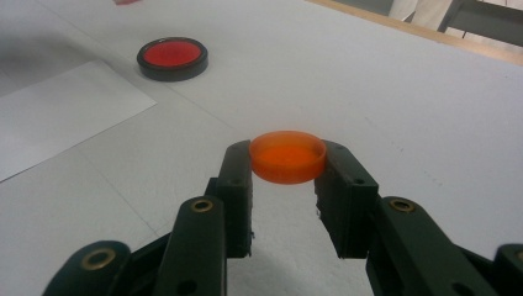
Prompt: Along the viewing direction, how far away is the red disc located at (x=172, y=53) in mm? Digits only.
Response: 267

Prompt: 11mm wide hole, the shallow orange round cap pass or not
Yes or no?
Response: No.

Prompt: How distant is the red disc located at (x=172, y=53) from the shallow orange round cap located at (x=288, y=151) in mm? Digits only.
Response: 223

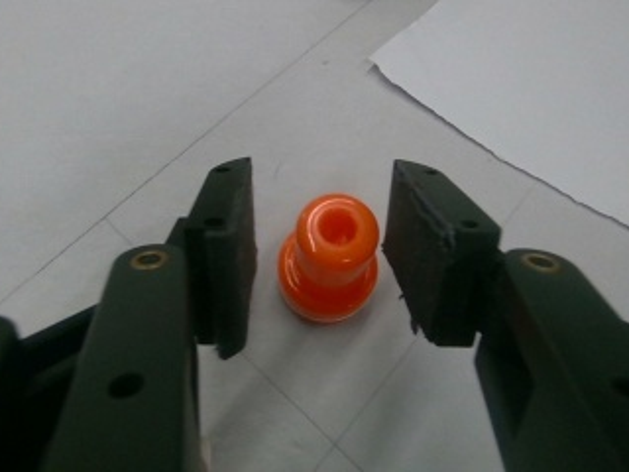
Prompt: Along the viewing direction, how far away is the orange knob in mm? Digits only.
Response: 92

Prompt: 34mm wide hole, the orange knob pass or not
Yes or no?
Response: Yes.

